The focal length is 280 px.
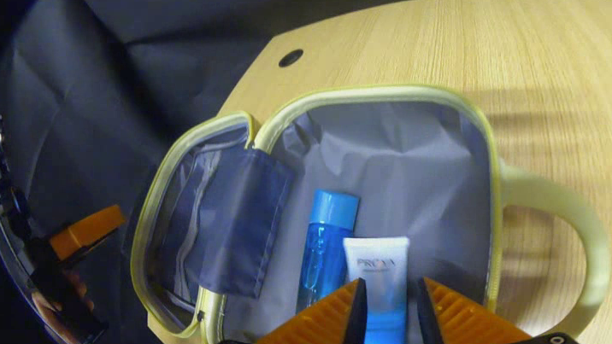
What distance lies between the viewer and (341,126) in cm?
25.0

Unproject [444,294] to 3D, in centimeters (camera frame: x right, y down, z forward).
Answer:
(6.3, 7.0, 11.0)

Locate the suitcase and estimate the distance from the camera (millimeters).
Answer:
(380, 95), 197 millimeters

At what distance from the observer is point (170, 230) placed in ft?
1.165

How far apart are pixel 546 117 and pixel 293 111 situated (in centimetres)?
23.4

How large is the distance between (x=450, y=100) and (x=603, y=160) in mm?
149

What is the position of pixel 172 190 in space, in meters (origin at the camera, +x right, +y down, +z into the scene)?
(-0.202, 0.031, 0.372)

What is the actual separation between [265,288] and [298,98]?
0.654ft

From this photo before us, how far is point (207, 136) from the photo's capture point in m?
0.348

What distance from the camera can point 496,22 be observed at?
239 mm

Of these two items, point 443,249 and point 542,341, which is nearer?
point 542,341

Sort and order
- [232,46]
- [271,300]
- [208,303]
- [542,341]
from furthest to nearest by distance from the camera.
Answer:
1. [232,46]
2. [271,300]
3. [208,303]
4. [542,341]

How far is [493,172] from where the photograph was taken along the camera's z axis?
12.4 cm

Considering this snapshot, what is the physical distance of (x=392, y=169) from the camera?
23.0cm

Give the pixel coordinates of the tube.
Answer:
[380,304]

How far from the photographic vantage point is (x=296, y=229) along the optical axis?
0.824ft

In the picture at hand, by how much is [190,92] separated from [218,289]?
2.050 feet

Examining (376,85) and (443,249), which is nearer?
(443,249)

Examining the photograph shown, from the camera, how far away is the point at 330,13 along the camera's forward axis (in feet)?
1.402
